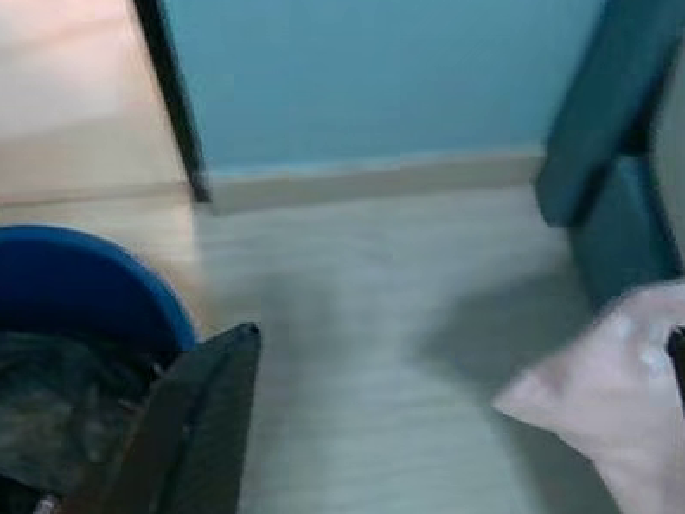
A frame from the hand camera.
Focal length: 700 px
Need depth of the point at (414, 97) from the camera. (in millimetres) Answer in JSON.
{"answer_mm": 792}

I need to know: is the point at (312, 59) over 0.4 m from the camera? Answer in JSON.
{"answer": true}

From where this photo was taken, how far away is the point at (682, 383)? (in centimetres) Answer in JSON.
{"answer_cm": 10.4}

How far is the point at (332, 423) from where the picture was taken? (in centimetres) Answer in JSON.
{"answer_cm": 78.8}

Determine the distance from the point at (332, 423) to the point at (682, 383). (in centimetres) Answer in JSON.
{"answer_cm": 70.6}

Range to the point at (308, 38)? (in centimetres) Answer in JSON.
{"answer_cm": 69.1}

